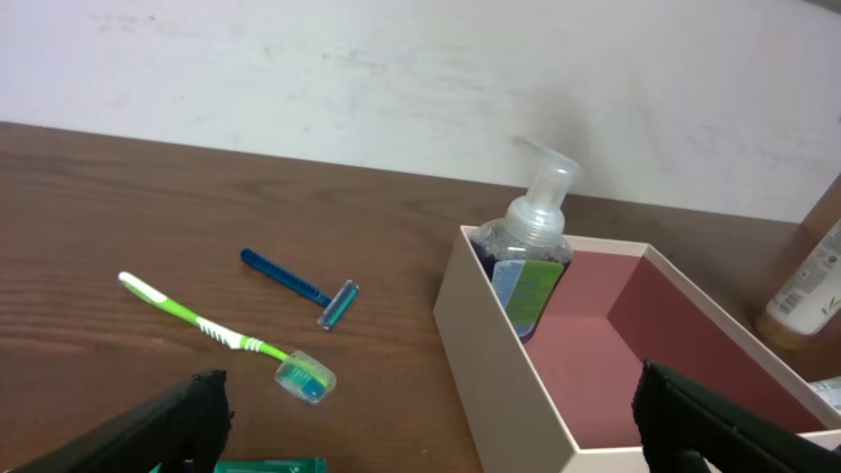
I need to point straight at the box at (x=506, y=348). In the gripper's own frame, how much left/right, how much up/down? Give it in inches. 2.0 in to the right / 4.0 in down
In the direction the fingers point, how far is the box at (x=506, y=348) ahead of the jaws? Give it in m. 0.131 m
